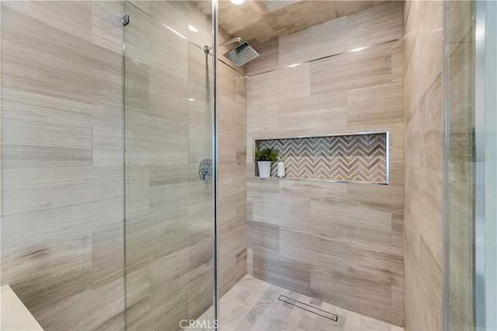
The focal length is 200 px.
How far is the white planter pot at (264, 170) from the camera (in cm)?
192.1
